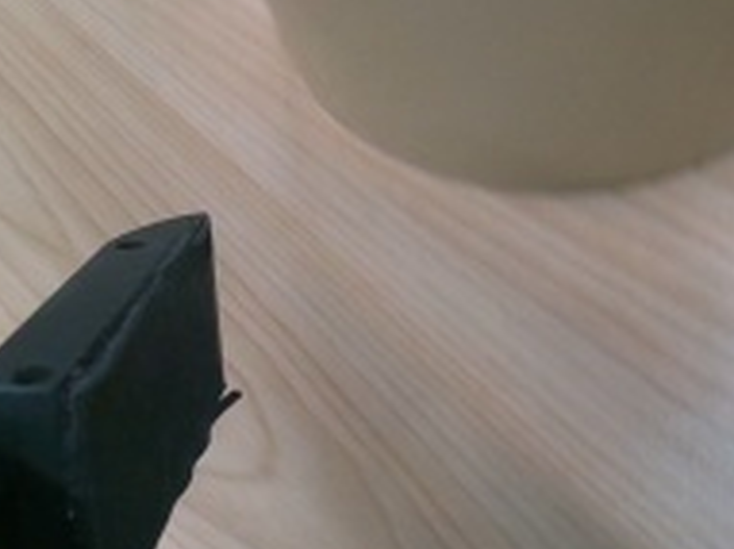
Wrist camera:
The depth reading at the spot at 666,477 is 0.14 meters.
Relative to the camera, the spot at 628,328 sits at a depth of 0.16 meters.
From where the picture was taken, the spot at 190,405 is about 0.08 meters away.
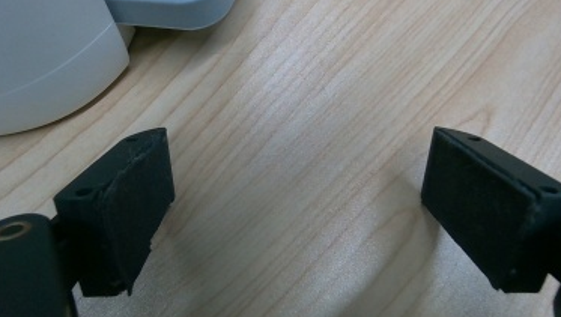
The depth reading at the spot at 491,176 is 0.07 meters.
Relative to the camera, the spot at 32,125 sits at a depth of 0.10 meters.
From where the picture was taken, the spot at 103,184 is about 0.06 meters away.
